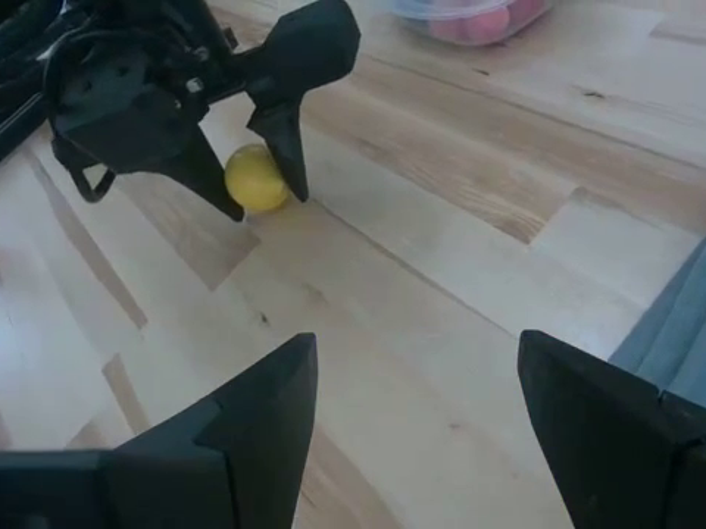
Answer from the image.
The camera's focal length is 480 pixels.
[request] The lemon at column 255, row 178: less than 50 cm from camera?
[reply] yes
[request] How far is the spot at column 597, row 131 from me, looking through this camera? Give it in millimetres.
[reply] 259 mm from the camera.
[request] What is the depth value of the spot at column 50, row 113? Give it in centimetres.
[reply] Its depth is about 22.1 cm.
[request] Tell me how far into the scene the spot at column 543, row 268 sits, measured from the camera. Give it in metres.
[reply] 0.233 m, roughly.
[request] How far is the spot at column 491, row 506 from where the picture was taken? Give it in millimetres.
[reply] The depth is 192 mm.
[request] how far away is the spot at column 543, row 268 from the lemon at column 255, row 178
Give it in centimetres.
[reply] Approximately 17.8 cm.
